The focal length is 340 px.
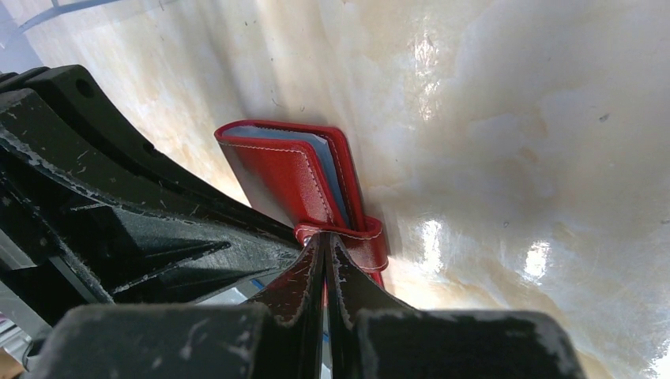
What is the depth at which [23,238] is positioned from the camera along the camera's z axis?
0.355 feet

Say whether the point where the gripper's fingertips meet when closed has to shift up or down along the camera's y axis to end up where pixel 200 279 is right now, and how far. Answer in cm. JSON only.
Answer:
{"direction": "down", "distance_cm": 2.0}

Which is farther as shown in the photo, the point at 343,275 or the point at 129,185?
the point at 129,185

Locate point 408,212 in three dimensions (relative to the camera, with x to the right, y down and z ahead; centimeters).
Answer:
(2.7, 0.8, 12.8)

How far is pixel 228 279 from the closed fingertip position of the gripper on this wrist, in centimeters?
5.1

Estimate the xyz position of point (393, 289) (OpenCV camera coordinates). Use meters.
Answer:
(0.028, 0.047, 0.165)

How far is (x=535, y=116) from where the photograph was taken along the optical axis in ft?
0.26

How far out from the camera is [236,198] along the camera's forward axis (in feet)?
0.82

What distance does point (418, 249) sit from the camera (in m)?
0.14

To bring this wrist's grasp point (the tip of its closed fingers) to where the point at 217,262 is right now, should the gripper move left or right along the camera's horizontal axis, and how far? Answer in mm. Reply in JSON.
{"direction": "left", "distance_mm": 49}

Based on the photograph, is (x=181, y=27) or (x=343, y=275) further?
(x=181, y=27)

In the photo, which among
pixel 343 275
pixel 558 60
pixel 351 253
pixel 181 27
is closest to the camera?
pixel 558 60

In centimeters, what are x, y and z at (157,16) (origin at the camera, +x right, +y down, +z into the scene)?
(-9.6, -9.5, 18.3)

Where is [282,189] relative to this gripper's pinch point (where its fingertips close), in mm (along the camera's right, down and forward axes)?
(-19, -22, 1)

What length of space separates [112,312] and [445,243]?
10.9cm

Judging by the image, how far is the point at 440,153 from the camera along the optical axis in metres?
0.10

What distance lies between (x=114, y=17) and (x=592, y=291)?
295 millimetres

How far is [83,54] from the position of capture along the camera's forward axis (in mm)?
335

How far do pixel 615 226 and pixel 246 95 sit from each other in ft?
0.48

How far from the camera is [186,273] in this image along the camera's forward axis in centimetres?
15.3

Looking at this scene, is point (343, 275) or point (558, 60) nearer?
point (558, 60)

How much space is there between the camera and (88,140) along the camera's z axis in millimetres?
125

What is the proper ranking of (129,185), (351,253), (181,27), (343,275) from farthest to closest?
1. (181,27)
2. (351,253)
3. (129,185)
4. (343,275)

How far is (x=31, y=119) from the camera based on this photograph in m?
0.10

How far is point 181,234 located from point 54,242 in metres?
0.04

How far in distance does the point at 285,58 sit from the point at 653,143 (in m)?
0.11

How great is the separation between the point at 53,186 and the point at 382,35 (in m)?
0.12
